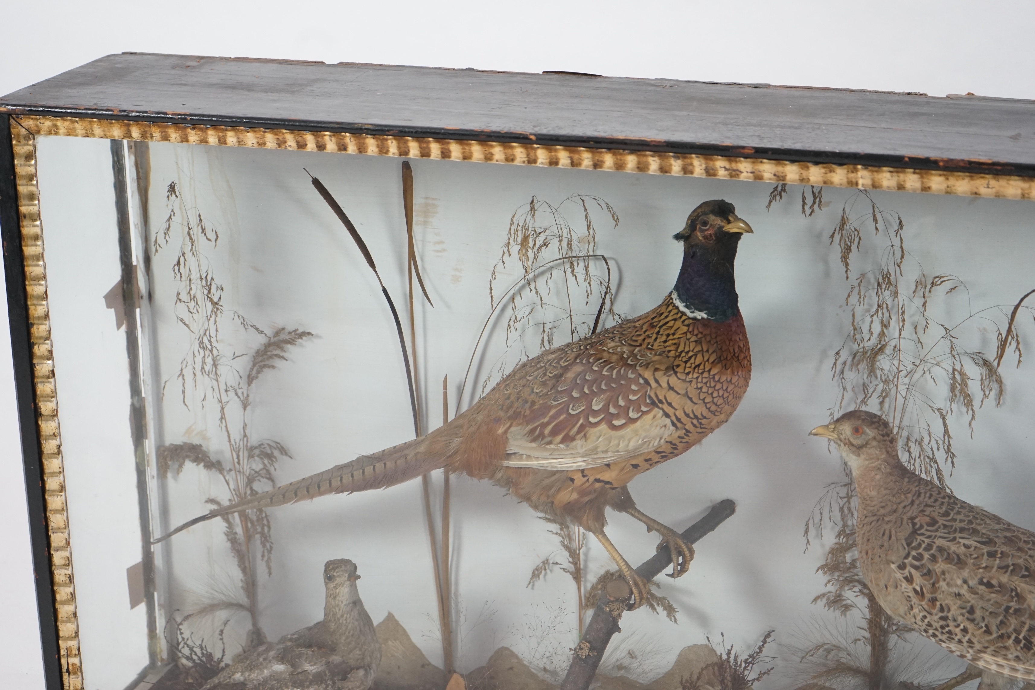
If I'm looking through this camera, how far away is the spot at (126, 169) in feet? Roughly is fine. Digits only. 5
How far does the cock pheasant located at (590, 407) sit from the spot at (126, 169) in feet? Roughly is fine. Digits only. 2
How far away does the cock pheasant located at (590, 407) sit from the point where this was shot in feet? Roughly is fine. Digits only. 5
camera to the spot at (629, 333) distance pls
(in feet) Roughly is fine. Digits only. 5
